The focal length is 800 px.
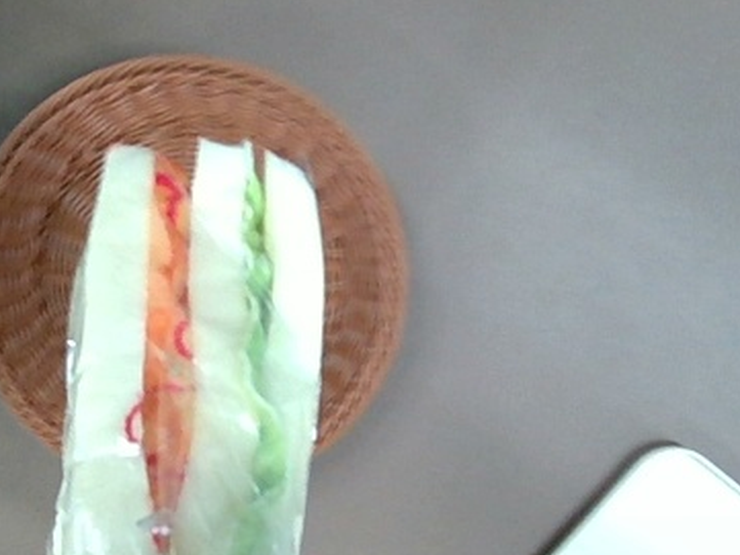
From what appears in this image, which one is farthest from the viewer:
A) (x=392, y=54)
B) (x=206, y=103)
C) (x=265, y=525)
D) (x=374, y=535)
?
(x=374, y=535)

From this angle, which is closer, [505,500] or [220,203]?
[220,203]

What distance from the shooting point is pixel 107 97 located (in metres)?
0.504

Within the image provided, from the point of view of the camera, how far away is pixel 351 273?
0.559 meters

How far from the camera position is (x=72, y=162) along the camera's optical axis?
0.534 metres

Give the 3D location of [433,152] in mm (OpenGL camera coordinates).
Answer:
(43, 87, -571)

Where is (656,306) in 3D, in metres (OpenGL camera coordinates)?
(0.207, -0.022, -0.599)

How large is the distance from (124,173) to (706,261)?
0.550 m

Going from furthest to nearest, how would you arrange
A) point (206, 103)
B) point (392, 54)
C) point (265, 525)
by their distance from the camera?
point (392, 54) > point (206, 103) > point (265, 525)

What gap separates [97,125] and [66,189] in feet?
0.176

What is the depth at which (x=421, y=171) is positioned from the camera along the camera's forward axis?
22.53 inches

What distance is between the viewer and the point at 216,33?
54.8 cm

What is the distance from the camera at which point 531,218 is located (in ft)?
1.913

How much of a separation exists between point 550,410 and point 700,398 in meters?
0.111

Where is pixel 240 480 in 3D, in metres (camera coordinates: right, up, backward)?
(-0.018, -0.028, -0.106)

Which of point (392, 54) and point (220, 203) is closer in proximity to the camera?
point (220, 203)

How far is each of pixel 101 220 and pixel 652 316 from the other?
0.544m

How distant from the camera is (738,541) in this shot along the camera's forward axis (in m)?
0.629

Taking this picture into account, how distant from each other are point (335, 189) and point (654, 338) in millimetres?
262

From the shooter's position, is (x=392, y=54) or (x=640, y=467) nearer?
(x=392, y=54)

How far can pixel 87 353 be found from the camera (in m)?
0.103

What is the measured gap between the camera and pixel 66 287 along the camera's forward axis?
0.553 m

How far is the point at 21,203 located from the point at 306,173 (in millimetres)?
194
